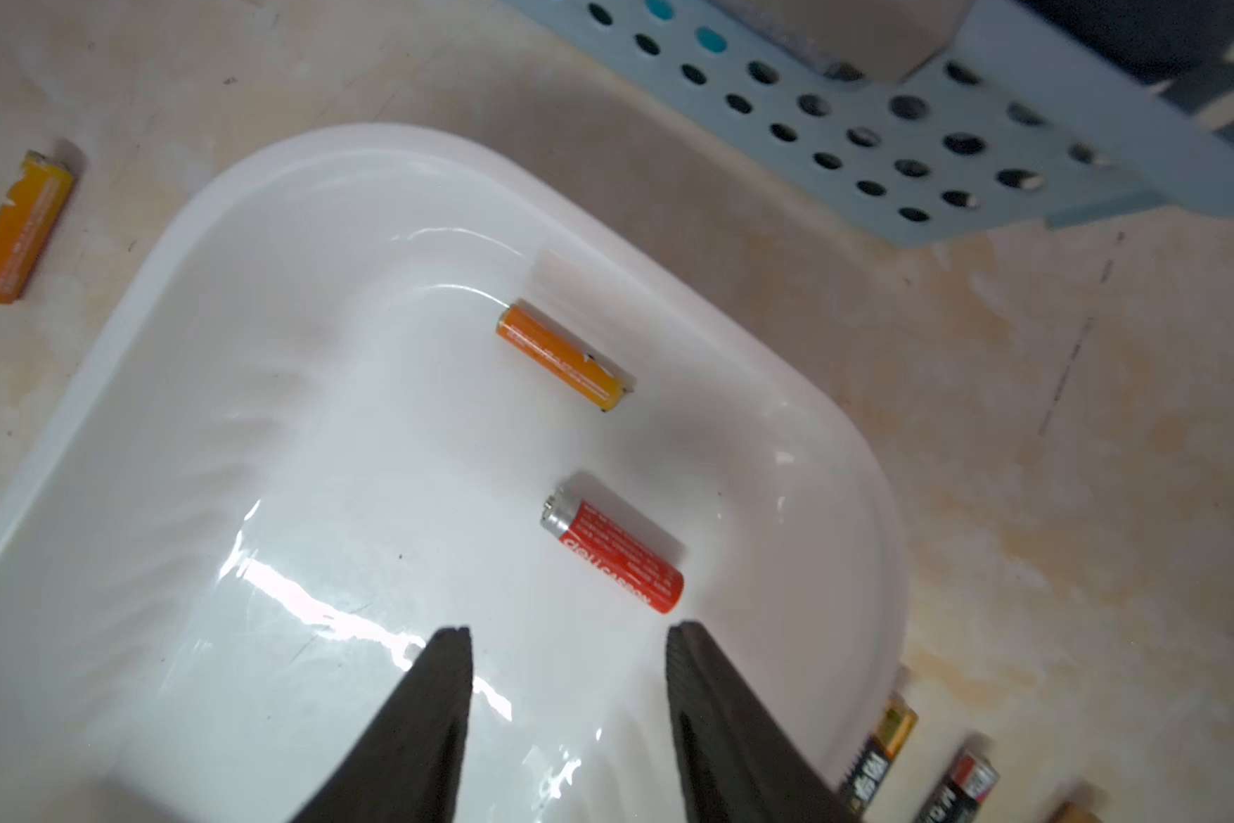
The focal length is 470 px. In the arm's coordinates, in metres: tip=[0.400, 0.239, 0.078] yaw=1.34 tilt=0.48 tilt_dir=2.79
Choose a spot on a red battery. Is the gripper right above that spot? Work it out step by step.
Red battery: pixel (589, 534)
Where the gripper would land: (554, 561)
Offset right in the image: about 0.010 m
Offset up in the image: about 0.011 m
Image right, in the arm's axes = (cos(yaw), sin(yaw)) = (cos(1.34), sin(1.34)) = (0.229, 0.973)
Image up, in the arm's axes = (-sin(yaw), cos(yaw)) = (-0.973, 0.229)
Move = offset right * image right + offset up * image up = 0.010 * (0.229, 0.973) + 0.011 * (-0.973, 0.229) = (-0.008, 0.012) m
Target = tip + move = (0.400, 0.239) + (-0.008, 0.012) = (0.392, 0.251) m
Distance to move = sqrt((-0.008)^2 + 0.012^2) = 0.014 m
Lined up (within 0.02 m)? 0.014 < 0.02, so yes
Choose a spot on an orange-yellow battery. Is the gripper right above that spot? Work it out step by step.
Orange-yellow battery: pixel (524, 332)
Where the gripper would land: (554, 561)
Offset right in the image: about -0.010 m
Offset up in the image: about 0.070 m
Image right, in the arm's axes = (cos(yaw), sin(yaw)) = (cos(1.34), sin(1.34)) = (0.229, 0.973)
Image up, in the arm's axes = (-sin(yaw), cos(yaw)) = (-0.973, 0.229)
Move = offset right * image right + offset up * image up = -0.010 * (0.229, 0.973) + 0.070 * (-0.973, 0.229) = (-0.070, 0.006) m
Target = tip + move = (0.400, 0.239) + (-0.070, 0.006) = (0.330, 0.245) m
Distance to move = sqrt((-0.070)^2 + 0.006^2) = 0.070 m
Lined up (within 0.02 m)? 0.070 >= 0.02, so no
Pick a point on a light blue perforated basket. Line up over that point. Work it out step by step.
Light blue perforated basket: pixel (1020, 129)
Where the gripper would land: (554, 561)
Offset right in the image: about 0.090 m
Offset up in the image: about 0.101 m
Image right, in the arm's axes = (cos(yaw), sin(yaw)) = (cos(1.34), sin(1.34)) = (0.229, 0.973)
Image up, in the arm's axes = (-sin(yaw), cos(yaw)) = (-0.973, 0.229)
Move = offset right * image right + offset up * image up = 0.090 * (0.229, 0.973) + 0.101 * (-0.973, 0.229) = (-0.078, 0.111) m
Target = tip + move = (0.400, 0.239) + (-0.078, 0.111) = (0.322, 0.350) m
Distance to move = sqrt((-0.078)^2 + 0.111^2) = 0.136 m
Lined up to begin with (within 0.02 m)? 0.136 >= 0.02, so no
